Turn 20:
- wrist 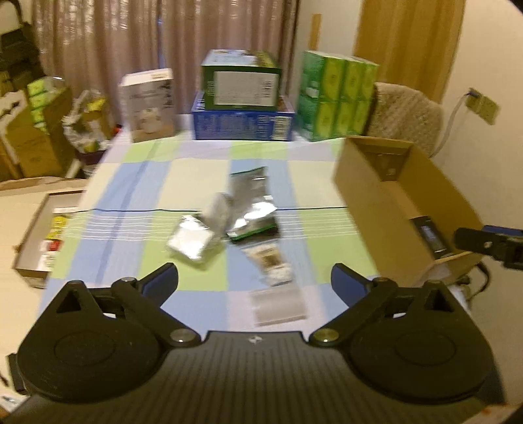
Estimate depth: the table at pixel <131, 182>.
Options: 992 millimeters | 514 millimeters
514 millimeters
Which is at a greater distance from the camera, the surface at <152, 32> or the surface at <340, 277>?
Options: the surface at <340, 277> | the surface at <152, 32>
the surface at <152, 32>
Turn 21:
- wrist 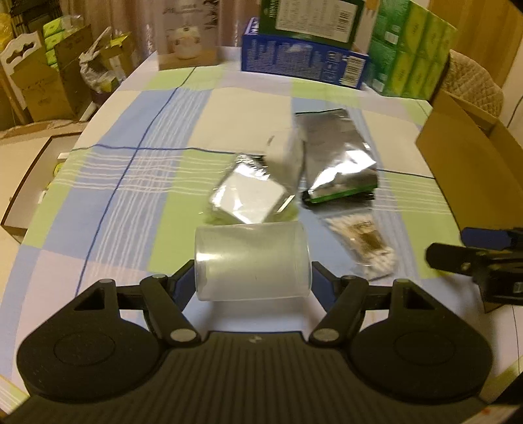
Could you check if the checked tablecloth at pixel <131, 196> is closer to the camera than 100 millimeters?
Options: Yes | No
No
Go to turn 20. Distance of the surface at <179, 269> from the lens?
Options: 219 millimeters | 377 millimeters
377 millimeters
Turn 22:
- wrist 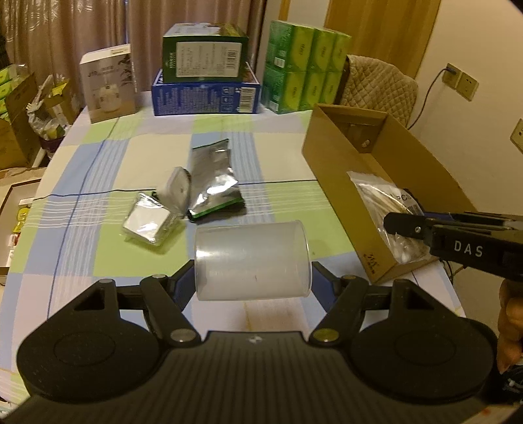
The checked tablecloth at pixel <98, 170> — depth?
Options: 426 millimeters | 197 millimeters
426 millimeters
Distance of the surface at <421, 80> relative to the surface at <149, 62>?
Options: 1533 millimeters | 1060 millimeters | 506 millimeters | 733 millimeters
1533 millimeters
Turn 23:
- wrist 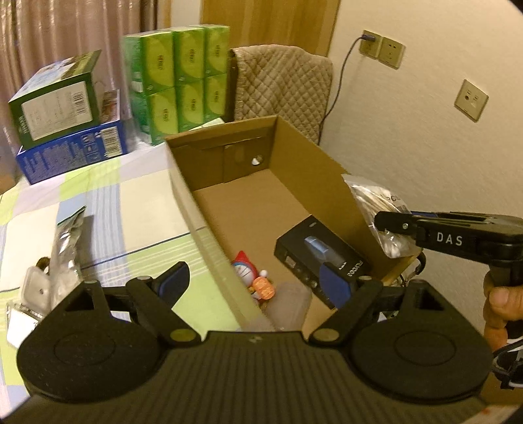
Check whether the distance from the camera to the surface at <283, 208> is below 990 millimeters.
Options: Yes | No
Yes
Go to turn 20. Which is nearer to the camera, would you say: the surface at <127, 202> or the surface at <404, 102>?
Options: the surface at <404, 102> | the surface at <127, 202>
the surface at <127, 202>
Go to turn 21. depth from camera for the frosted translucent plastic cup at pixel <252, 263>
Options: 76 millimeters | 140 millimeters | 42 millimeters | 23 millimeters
140 millimeters
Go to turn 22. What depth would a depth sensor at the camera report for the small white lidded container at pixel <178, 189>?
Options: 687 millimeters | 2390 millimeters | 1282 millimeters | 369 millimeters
369 millimeters
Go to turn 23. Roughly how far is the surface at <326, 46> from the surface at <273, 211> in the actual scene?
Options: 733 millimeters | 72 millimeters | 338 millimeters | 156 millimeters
733 millimeters
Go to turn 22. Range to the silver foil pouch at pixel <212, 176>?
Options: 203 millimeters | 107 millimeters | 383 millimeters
383 millimeters
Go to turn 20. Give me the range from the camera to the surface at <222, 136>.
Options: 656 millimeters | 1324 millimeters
656 millimeters
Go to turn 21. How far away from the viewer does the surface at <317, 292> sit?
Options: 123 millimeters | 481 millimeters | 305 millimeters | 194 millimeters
123 millimeters
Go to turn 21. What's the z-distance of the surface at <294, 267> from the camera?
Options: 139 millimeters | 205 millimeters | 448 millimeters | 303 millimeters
139 millimeters
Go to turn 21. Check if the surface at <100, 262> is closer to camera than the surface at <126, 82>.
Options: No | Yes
Yes
